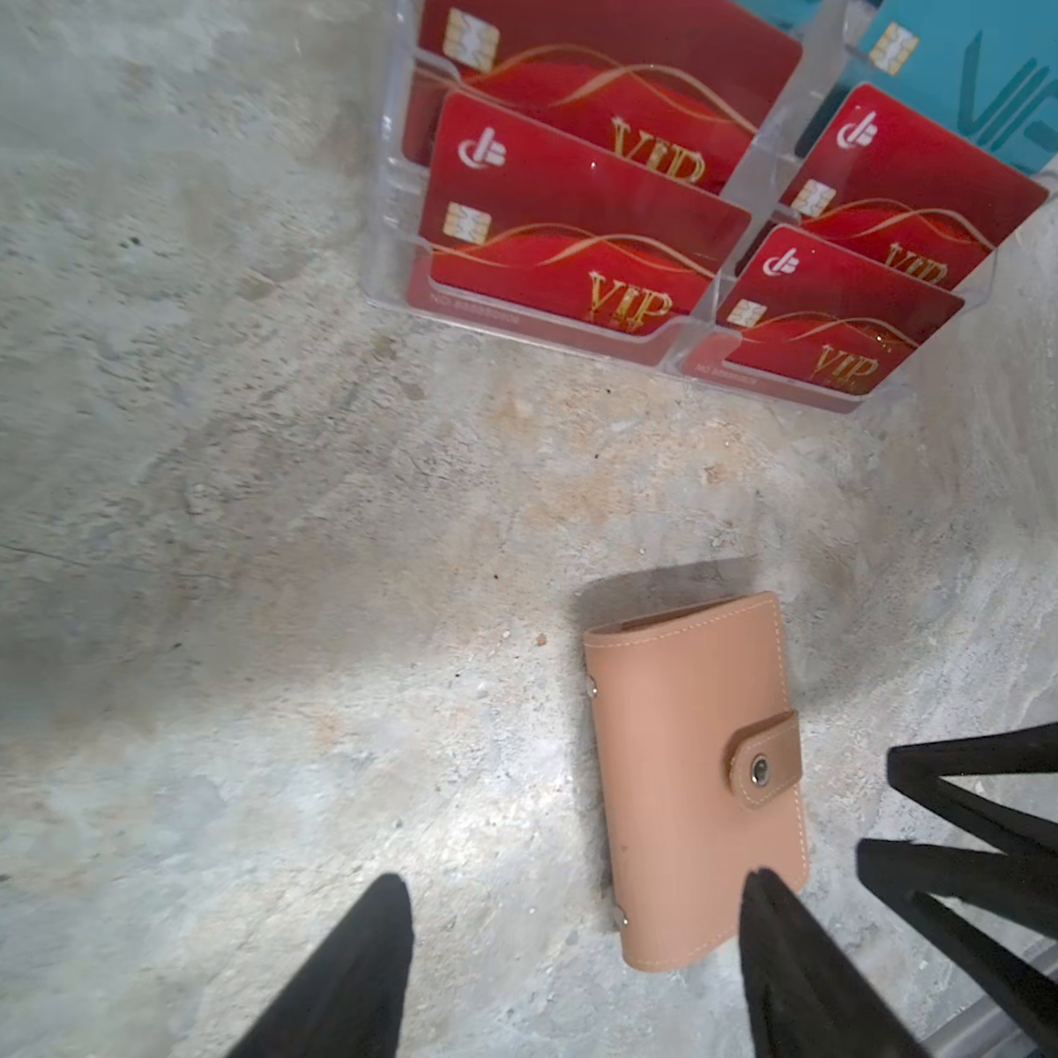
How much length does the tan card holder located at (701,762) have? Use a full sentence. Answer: At full length, the tan card holder located at (701,762) measures close to 0.108 m.
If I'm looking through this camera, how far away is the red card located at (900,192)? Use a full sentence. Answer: The red card located at (900,192) sits 0.177 m from the camera.
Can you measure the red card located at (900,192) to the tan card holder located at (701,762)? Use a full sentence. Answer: As the crow flies, the red card located at (900,192) to the tan card holder located at (701,762) is 0.175 m.
